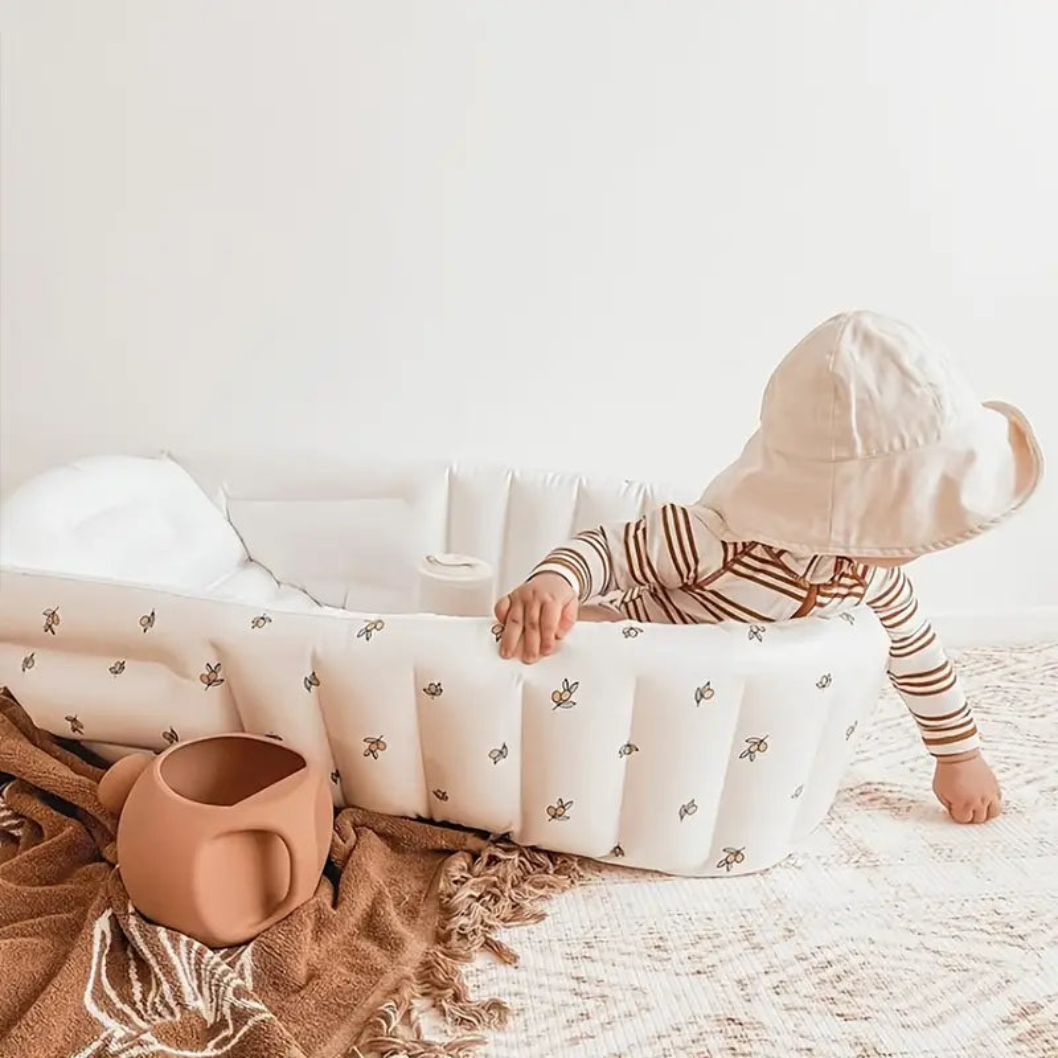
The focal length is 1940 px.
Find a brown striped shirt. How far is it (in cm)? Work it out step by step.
Pixel: (763, 591)
Endpoints: (577, 536), (958, 679)
Span in pixels = √((958 − 577)² + (679 − 536)²) = 407 px
Real span ≈ 33.6 cm
Distance from the camera = focal length × real span ÷ span in pixels = 1940 × 33.6 ÷ 407 = 160.2 cm
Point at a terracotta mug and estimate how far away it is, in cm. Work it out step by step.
Pixel: (218, 835)
Endpoints: (118, 832), (329, 837)
Span in pixels = √((329 − 118)² + (837 − 832)²) = 211 px
Real span ≈ 15.6 cm
Distance from the camera = focal length × real span ÷ span in pixels = 1940 × 15.6 ÷ 211 = 143.4 cm
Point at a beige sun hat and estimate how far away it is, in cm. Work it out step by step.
Pixel: (873, 450)
Endpoints: (706, 489), (1034, 437)
Span in pixels = √((1034 − 706)² + (489 − 437)²) = 332 px
Real span ≈ 25.3 cm
Distance from the camera = focal length × real span ÷ span in pixels = 1940 × 25.3 ÷ 332 = 147.8 cm
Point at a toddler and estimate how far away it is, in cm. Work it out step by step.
Pixel: (821, 523)
Endpoints: (500, 642), (1036, 447)
Span in pixels = √((1036 − 500)² + (642 − 447)²) = 570 px
Real span ≈ 44.2 cm
Distance from the camera = focal length × real span ÷ span in pixels = 1940 × 44.2 ÷ 570 = 150.4 cm
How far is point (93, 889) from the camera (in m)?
1.485
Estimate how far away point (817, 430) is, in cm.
148.0
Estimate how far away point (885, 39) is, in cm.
209.4
